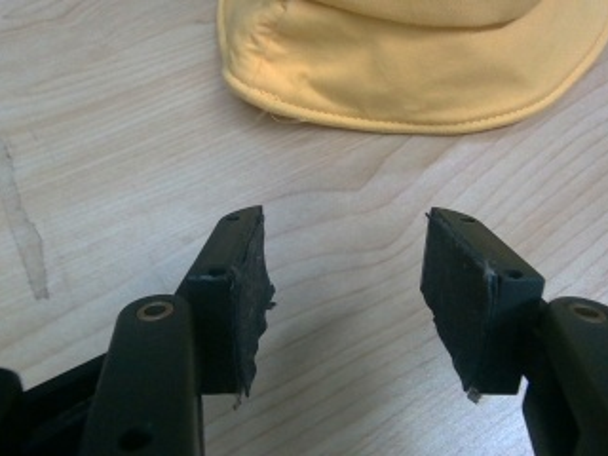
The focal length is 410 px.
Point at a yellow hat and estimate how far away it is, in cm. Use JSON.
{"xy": [443, 67], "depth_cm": 14.7}
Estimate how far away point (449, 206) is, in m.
0.157
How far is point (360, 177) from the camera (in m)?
0.162
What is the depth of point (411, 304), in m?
0.144
